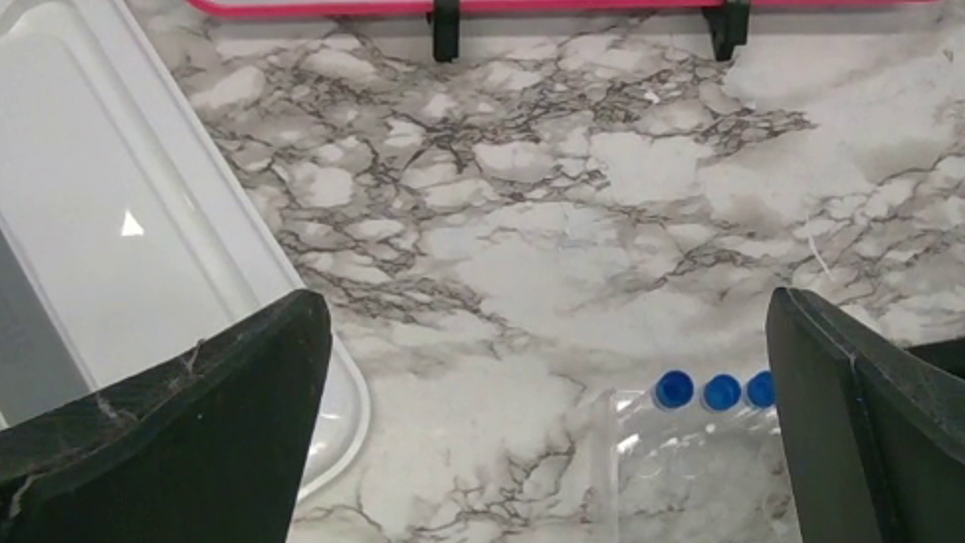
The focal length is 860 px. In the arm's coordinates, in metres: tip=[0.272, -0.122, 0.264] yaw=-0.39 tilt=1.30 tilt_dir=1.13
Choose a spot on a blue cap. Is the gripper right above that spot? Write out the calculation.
Blue cap: pixel (724, 393)
Spot straight below the gripper: (485, 478)
Gap right in the image ≈ 0.083 m
Gap up in the image ≈ 0.021 m
Image right, in the arm's axes = (cos(yaw), sin(yaw)) = (cos(-0.39), sin(-0.39)) = (0.925, -0.380)
Image up, in the arm's axes = (-sin(yaw), cos(yaw)) = (0.380, 0.925)
Move = gap right × image right + gap up × image up = 0.083 × (0.925, -0.380) + 0.021 × (0.380, 0.925) = (0.085, -0.012) m
New position = tip + move = (0.272, -0.122) + (0.085, -0.012) = (0.357, -0.134) m
Length of the move = √(0.085² + (-0.012)²) = 0.086 m
Lined up (within 0.02 m)? 0.086 ≥ 0.02, so no
